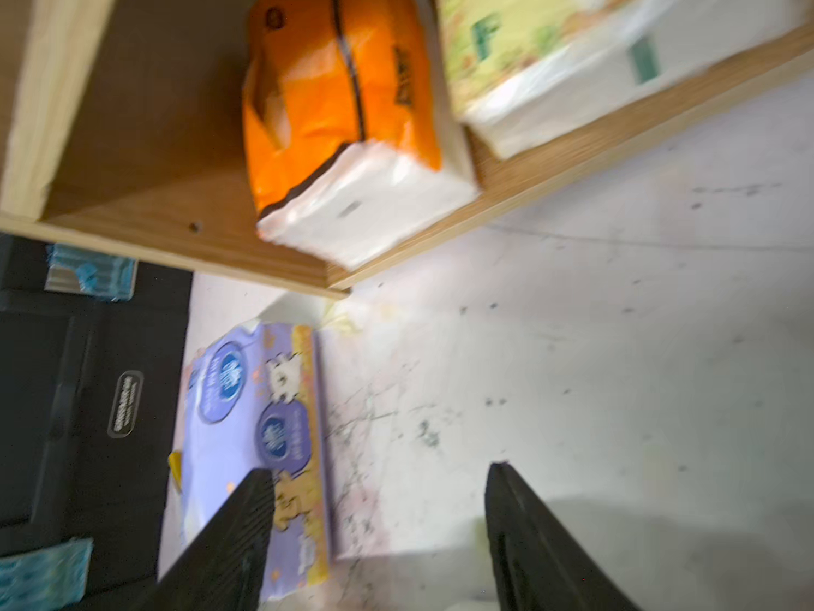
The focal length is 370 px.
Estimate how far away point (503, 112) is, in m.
0.127
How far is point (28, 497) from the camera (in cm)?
31.7
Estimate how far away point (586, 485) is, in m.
0.139
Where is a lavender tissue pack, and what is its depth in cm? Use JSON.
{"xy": [251, 396], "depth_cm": 21.2}
